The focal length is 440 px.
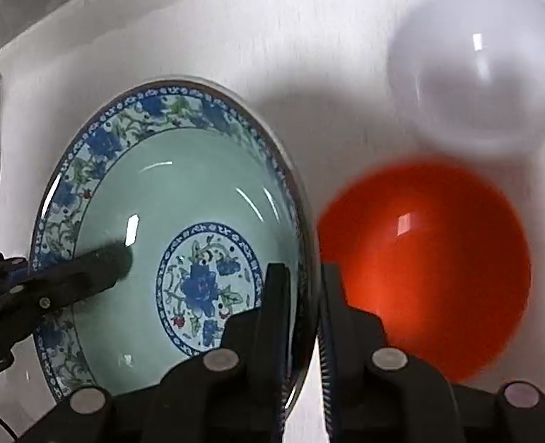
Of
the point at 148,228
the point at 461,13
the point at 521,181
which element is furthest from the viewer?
the point at 461,13

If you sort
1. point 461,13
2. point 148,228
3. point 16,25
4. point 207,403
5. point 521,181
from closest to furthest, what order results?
point 207,403, point 148,228, point 521,181, point 461,13, point 16,25

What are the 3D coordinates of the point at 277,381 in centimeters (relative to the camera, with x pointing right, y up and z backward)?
(0.1, -3.1, -8.0)

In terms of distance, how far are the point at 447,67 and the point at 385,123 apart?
5.6 centimetres

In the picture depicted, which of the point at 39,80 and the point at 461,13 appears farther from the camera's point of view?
the point at 39,80

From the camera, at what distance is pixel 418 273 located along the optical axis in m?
0.227

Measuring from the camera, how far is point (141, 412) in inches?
2.95

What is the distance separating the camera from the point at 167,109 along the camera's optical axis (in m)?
0.155

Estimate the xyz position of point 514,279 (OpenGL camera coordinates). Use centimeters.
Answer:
(11.1, -3.0, -17.6)

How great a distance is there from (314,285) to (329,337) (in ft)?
0.071

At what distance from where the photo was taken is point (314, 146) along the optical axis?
0.288 meters

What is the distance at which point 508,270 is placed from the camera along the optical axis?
0.603 ft

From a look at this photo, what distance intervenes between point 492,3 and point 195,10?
0.913ft

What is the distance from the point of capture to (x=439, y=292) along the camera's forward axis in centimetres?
21.9

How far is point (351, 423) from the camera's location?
7.2 cm

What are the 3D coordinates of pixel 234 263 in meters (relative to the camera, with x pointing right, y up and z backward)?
(-0.015, -0.016, -0.165)

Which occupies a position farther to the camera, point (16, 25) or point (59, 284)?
point (16, 25)

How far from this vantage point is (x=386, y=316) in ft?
0.763

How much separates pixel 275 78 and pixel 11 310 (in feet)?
0.811

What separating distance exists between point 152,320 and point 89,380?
1.65 inches

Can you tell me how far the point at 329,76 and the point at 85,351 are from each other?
23.6 centimetres

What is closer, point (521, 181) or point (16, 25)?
point (521, 181)

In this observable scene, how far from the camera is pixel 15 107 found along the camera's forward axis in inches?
21.87
